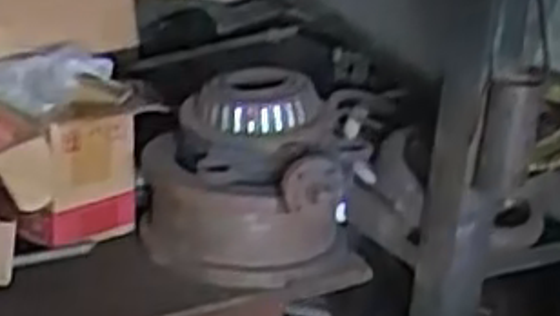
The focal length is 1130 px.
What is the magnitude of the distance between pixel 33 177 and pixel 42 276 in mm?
113

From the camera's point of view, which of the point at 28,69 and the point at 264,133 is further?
the point at 28,69

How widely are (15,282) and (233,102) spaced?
0.926ft

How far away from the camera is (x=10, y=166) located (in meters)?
1.066

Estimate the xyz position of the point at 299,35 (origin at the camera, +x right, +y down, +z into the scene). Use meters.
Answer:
(0.029, -0.189, 1.745)

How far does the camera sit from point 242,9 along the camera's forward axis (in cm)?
178.9

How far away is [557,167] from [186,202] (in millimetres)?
421

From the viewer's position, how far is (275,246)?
1.151 meters

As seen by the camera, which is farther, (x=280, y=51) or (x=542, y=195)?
(x=280, y=51)

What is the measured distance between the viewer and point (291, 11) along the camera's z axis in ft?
5.828

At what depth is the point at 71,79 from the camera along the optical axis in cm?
125.7

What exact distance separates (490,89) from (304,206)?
20.7 centimetres

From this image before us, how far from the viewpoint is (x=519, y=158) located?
1.090 metres

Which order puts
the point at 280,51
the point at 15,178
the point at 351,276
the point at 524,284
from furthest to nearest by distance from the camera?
the point at 280,51 > the point at 524,284 > the point at 351,276 > the point at 15,178

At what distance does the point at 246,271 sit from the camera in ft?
3.674

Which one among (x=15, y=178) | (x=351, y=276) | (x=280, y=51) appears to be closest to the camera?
(x=15, y=178)

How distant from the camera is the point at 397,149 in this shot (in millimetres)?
1251

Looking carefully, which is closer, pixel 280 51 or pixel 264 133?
pixel 264 133

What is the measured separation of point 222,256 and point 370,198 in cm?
17.6

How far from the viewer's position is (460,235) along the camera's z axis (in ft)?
3.734

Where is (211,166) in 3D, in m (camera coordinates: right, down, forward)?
(-0.068, 0.008, 1.122)

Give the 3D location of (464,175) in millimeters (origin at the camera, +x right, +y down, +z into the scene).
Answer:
(181, 17, 1109)

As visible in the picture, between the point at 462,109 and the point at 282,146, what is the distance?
0.591ft
